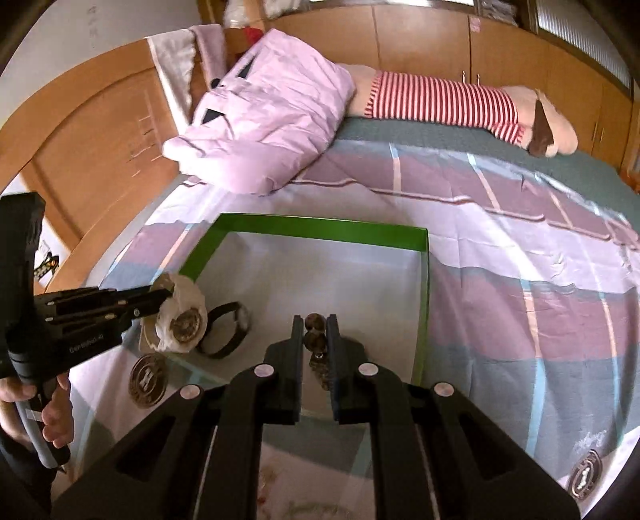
Okay, the surface at (x=477, y=137) versus the surface at (x=435, y=234): which one's closer to the camera?
surface at (x=435, y=234)
Guess how far the surface at (x=238, y=182) is from the lens. (Unit: centimetres) Number only.
44.2
what is distance of the surface at (x=305, y=472) to the camera
(Unit: centimetres) Number only.
16.7
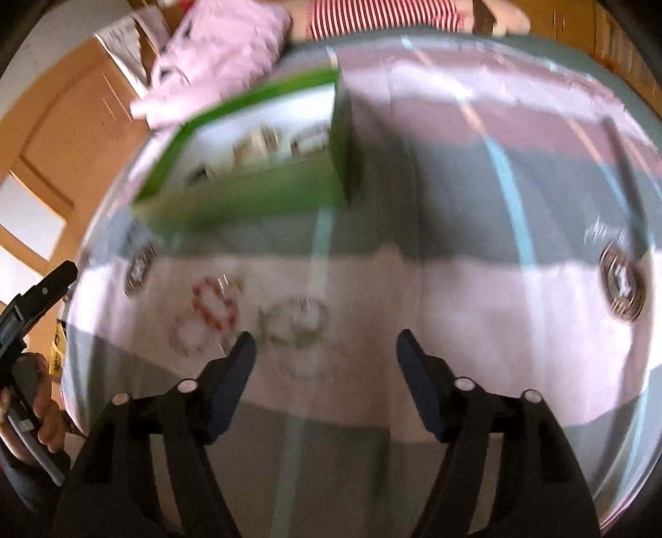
Okay, the surface at (x=439, y=130) versus the surface at (x=392, y=335): which one's closer to the camera?
surface at (x=392, y=335)
Guess how far the surface at (x=437, y=202) is from the lens. (Unit: centimetres) Number only.
20.9
what is distance of the surface at (x=308, y=378) to the camera
(Unit: centimetres) Number only.
17.9
